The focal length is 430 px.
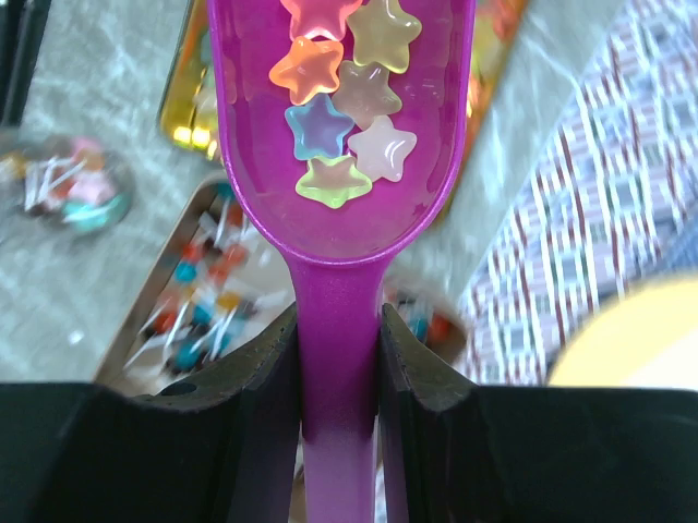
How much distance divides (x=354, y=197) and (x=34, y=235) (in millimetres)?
297

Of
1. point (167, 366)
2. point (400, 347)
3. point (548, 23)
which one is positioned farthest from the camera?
point (167, 366)

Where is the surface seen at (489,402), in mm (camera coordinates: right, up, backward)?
(10, -11, -33)

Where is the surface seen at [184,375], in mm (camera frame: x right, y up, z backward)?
(-124, -83, -306)

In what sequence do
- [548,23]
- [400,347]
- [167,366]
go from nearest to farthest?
[400,347], [548,23], [167,366]

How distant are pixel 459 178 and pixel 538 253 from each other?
0.254 ft

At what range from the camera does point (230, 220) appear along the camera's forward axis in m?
0.28

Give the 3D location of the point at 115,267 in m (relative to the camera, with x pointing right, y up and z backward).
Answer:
(-0.171, -0.006, -0.301)

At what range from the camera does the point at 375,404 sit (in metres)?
0.12

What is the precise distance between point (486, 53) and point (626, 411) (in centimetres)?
27.3

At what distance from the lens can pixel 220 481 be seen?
0.199 feet

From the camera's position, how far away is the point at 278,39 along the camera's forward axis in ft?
0.31

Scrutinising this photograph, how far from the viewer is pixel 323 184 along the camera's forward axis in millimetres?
102

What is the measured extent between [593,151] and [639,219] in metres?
0.06

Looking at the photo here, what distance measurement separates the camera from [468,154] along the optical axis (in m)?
0.29

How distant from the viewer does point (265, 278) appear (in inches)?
11.66

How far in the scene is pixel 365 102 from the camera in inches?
3.88

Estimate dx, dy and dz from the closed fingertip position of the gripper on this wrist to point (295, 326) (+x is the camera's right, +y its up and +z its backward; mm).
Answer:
(-12, 0, 32)

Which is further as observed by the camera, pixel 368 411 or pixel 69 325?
pixel 69 325

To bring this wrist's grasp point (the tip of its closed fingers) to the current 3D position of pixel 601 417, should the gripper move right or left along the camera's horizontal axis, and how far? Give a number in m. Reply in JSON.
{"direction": "right", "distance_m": 0.024}

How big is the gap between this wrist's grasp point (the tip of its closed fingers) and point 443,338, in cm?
15.9

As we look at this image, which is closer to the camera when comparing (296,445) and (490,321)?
(296,445)

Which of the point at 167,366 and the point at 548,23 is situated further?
the point at 167,366

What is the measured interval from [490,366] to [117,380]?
0.902ft

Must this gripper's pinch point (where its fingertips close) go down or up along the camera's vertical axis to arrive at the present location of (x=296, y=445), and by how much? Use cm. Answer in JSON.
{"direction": "down", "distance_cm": 3.1}

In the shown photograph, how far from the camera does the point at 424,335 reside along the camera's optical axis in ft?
0.99

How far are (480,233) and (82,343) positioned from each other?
0.30 m
